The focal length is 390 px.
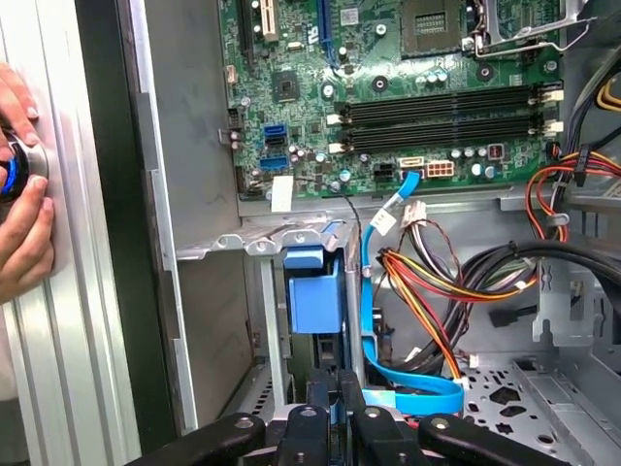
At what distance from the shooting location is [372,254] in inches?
12.36

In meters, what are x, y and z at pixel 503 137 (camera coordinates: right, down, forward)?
(0.140, -0.073, 0.276)

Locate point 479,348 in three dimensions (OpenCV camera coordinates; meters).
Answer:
(0.142, 0.092, 0.320)

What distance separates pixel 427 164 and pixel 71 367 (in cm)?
39.3

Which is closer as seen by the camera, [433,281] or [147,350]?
[147,350]

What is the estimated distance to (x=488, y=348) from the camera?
0.318 metres

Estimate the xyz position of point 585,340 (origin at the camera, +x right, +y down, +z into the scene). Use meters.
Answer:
(0.180, 0.067, 0.249)

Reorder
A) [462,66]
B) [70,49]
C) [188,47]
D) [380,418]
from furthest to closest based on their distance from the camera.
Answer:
1. [70,49]
2. [462,66]
3. [188,47]
4. [380,418]

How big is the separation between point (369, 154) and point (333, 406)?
20.4cm

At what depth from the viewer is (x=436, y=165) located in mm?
282

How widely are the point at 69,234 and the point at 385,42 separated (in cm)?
33.2

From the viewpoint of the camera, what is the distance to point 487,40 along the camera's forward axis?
26.9cm

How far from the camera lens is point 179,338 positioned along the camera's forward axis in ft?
0.573

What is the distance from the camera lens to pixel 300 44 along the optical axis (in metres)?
0.289

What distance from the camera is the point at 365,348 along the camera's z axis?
24.1 cm

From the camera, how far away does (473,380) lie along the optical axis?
30.0cm

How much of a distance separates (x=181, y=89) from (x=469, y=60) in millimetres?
202

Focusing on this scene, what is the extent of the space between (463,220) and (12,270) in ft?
1.304

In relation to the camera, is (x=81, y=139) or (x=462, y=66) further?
(x=81, y=139)

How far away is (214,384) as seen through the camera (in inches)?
9.73

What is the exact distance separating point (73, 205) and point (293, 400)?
30.0 centimetres

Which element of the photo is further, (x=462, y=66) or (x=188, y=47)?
(x=462, y=66)

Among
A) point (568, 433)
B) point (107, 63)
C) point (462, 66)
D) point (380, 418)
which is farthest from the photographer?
point (462, 66)
